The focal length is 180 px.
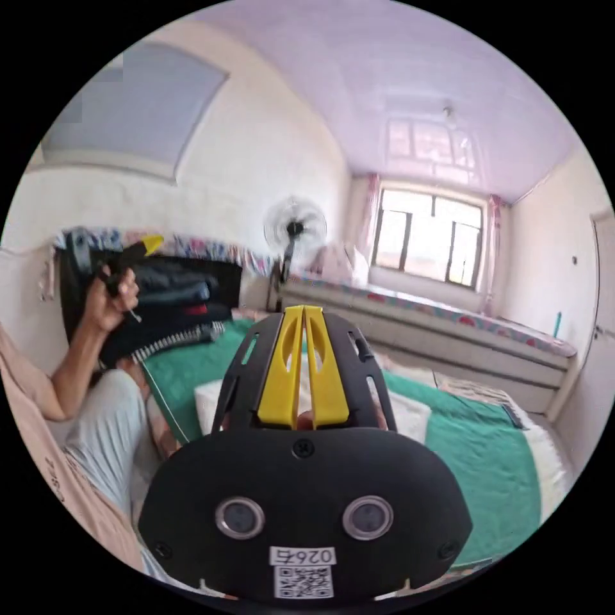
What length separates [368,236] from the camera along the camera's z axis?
3464mm

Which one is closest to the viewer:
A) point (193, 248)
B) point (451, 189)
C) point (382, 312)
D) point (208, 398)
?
point (208, 398)

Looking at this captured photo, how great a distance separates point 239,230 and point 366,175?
141.89 inches

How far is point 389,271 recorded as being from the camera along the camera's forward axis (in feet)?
11.423

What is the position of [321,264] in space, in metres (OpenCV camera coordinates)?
(0.213, -0.786, 2.864)

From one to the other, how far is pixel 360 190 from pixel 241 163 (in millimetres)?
3128

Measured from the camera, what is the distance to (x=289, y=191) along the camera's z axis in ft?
6.454

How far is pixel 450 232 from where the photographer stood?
292.9 cm

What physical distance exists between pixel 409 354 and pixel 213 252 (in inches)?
75.28

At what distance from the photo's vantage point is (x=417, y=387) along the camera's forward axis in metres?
0.727

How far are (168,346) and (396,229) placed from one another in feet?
13.880

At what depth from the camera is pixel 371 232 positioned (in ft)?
11.456

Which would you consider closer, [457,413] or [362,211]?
[457,413]

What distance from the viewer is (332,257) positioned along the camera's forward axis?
2.831 metres

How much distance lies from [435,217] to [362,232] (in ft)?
5.679

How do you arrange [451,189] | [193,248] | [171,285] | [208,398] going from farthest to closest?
[451,189]
[193,248]
[171,285]
[208,398]

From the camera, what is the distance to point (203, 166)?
39.88 inches

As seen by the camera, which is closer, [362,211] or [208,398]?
[208,398]

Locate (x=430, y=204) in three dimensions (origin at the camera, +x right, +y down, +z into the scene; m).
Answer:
(2.704, -2.413, 3.015)

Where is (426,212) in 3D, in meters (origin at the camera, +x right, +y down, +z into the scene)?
(2.580, -2.209, 3.096)

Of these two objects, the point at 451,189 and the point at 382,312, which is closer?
the point at 382,312

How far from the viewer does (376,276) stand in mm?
3585

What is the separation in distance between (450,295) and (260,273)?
3.584 metres
